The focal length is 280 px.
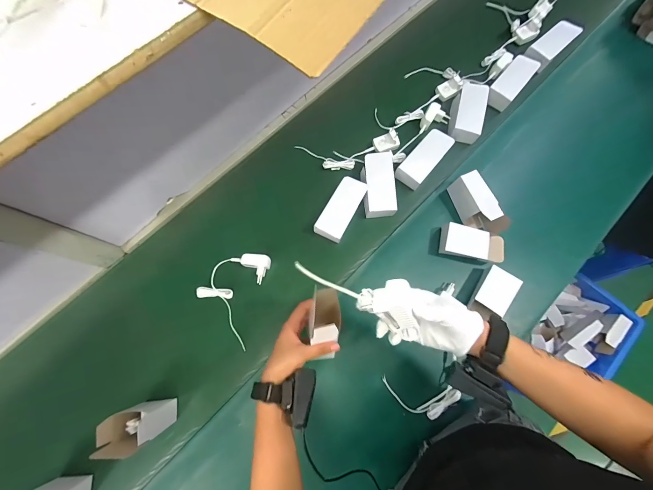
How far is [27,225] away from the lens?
1.531ft

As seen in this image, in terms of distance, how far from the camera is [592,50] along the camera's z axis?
0.882 meters

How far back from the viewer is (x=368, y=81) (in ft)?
3.288

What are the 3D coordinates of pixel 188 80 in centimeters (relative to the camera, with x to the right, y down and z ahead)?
(-25.5, -30.5, 52.4)

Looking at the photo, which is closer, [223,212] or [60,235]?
[60,235]

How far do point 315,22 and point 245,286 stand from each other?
0.494 metres

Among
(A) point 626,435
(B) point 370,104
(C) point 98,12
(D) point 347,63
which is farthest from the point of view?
(B) point 370,104

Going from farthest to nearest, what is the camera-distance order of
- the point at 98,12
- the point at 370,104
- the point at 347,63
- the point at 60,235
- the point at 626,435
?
the point at 370,104 > the point at 347,63 > the point at 60,235 > the point at 626,435 > the point at 98,12

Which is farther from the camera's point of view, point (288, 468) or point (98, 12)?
point (288, 468)

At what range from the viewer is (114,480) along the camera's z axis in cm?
55.1

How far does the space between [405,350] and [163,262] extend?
0.597m

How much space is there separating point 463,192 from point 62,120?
653 mm

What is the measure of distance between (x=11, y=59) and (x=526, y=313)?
2.842 ft

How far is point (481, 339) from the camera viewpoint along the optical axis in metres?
0.360

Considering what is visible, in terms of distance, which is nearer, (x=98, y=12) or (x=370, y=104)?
(x=98, y=12)

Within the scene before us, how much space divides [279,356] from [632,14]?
138.5cm

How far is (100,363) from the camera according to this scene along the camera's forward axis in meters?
0.842

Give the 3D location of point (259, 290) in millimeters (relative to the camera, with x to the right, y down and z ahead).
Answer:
(-147, 98, 615)

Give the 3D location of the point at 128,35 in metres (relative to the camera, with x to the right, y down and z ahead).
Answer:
(-0.164, -0.174, 0.235)

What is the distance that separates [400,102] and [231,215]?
2.318ft

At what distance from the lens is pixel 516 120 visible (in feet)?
2.504

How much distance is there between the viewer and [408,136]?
2.355 ft

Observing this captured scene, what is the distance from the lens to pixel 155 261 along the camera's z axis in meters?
0.680
